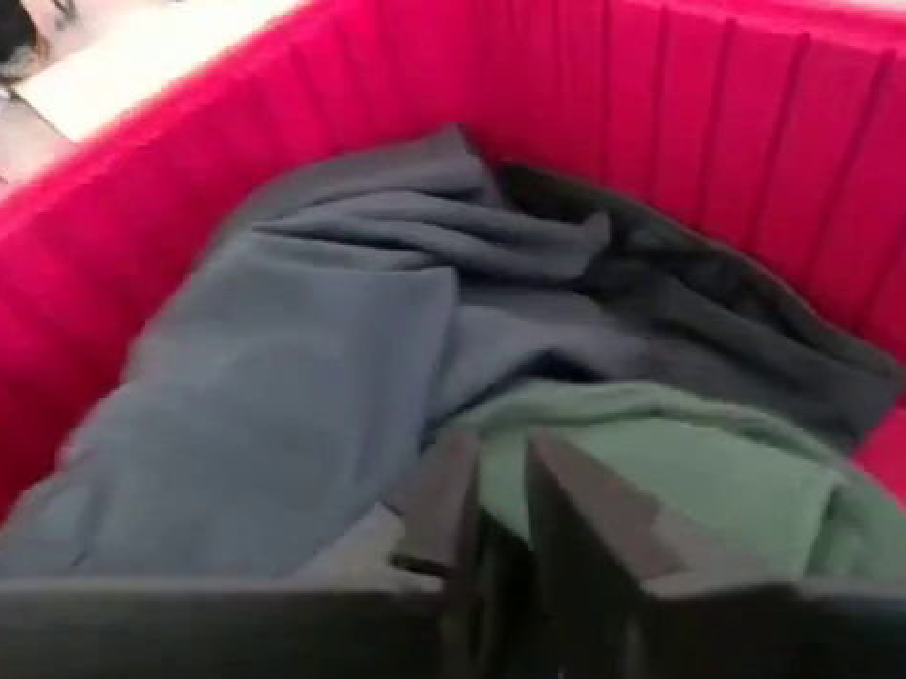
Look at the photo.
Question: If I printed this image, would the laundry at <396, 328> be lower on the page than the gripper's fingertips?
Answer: No.

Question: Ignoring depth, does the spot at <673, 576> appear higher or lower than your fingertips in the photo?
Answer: In the photo, the spot at <673, 576> appears lower than the fingertips.

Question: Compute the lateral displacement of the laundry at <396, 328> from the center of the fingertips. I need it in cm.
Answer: Estimate: 2.9 centimeters left.

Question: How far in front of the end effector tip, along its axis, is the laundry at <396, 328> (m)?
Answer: 0.155 meters more.

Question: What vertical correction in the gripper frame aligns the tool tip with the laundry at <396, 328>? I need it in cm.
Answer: It's 3.0 centimeters down in the gripper's frame.

